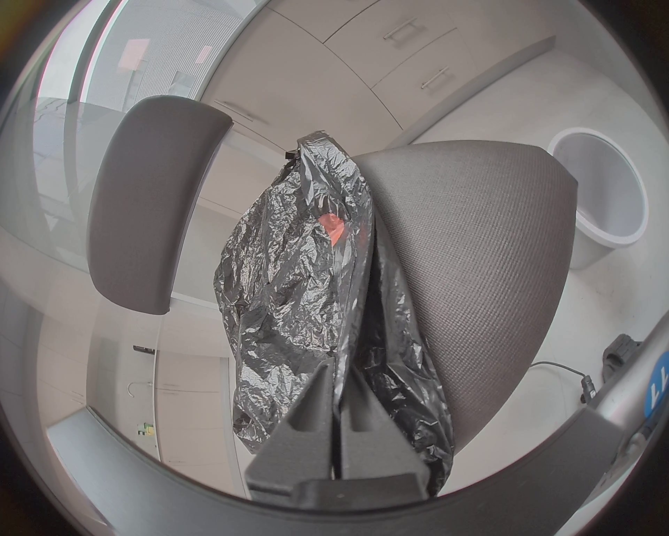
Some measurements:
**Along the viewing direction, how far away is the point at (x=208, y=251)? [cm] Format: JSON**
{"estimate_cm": 62.5}

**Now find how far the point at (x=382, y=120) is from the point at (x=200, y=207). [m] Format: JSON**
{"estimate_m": 0.855}

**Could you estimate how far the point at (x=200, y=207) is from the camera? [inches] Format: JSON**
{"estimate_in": 26.7}

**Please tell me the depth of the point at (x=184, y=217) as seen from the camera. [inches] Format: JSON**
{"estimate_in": 9.6}

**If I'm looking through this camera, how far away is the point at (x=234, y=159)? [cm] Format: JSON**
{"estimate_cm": 57.1}

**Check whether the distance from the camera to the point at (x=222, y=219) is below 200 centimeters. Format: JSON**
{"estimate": true}

